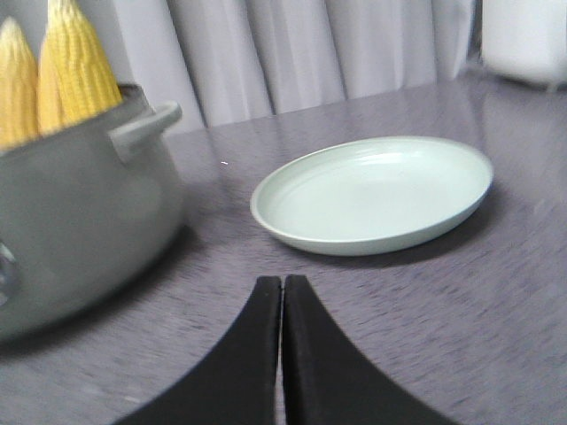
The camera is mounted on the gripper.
The correct sideways move for the gripper to line up with the pot located at <91, 199> is to the left.
Horizontal move in the image needed to bring the white plate located at <381, 195> to the corn: left.
Looking at the image, the white plate located at <381, 195> is positioned relative to the corn in this vertical direction: down.
In image terms, the vertical direction the pot located at <91, 199> must move to reach the corn is up.
